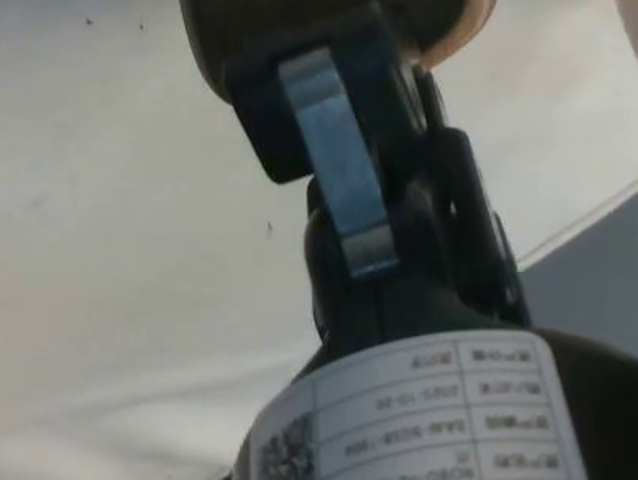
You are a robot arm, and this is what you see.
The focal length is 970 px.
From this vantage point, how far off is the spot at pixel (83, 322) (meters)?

0.449m.

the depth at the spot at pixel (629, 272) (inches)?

50.1in.

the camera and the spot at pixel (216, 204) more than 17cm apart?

Yes.

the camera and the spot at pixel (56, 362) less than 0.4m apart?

No.

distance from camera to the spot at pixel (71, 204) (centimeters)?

35.6cm.

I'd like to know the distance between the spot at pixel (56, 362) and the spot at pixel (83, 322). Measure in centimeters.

3.9cm.

